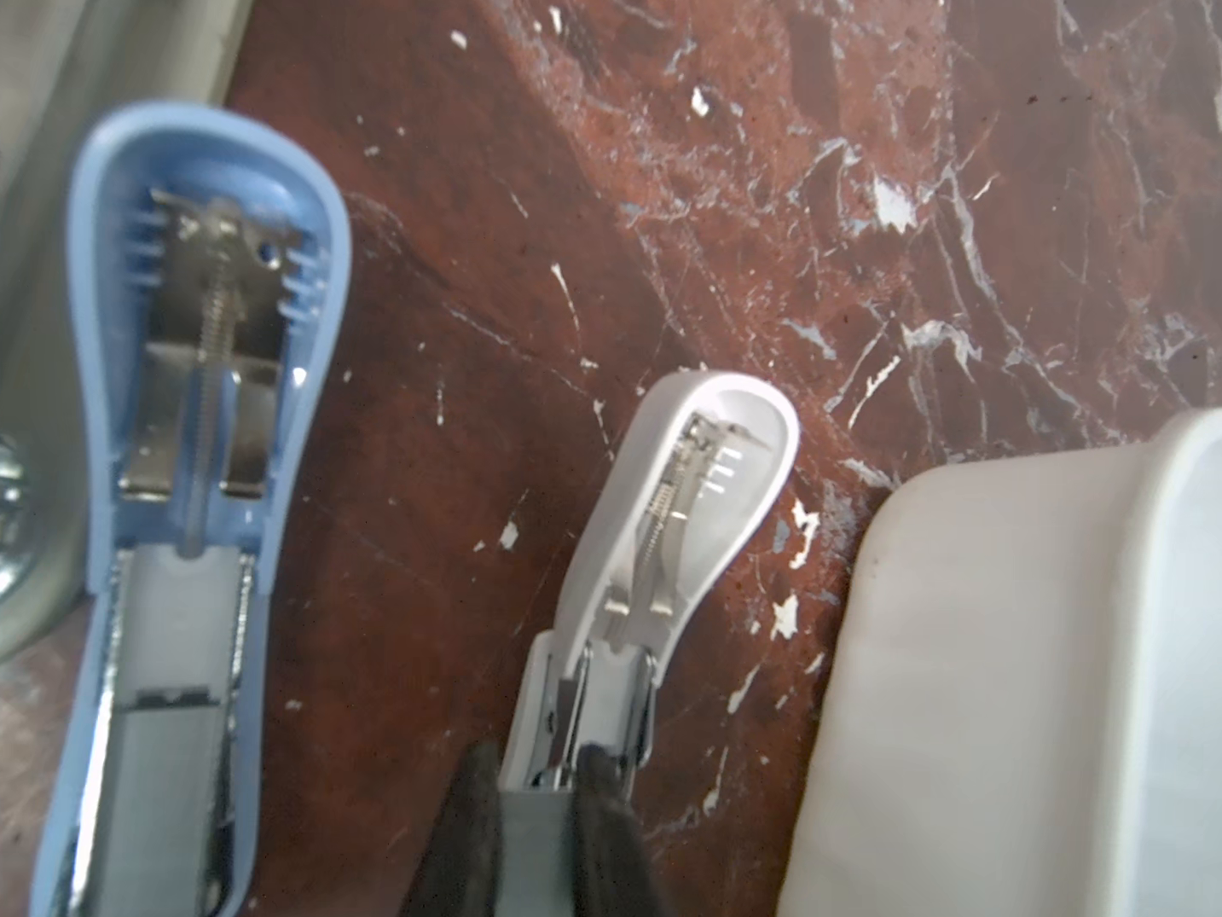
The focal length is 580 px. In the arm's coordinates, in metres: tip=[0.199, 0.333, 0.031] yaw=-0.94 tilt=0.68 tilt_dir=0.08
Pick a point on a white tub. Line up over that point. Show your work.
White tub: at (1091, 758)
Spot straight below the gripper: (520, 770)
Error right in the image ≈ 0.087 m
Error up in the image ≈ 0.001 m
Image right, in the arm's axes = (cos(yaw), sin(yaw)) = (cos(-0.94), sin(-0.94)) = (0.590, -0.808)
Image up, in the arm's axes = (-sin(yaw), cos(yaw)) = (0.808, 0.590)
Move = error right * image right + error up * image up = 0.087 * (0.590, -0.808) + 0.001 * (0.808, 0.590) = (0.052, -0.070) m
Target = tip + move = (0.199, 0.333) + (0.052, -0.070) = (0.251, 0.263) m
Distance to move = sqrt(0.052^2 + (-0.070)^2) = 0.087 m
Lined up to begin with (within 0.02 m)? 0.087 >= 0.02, so no
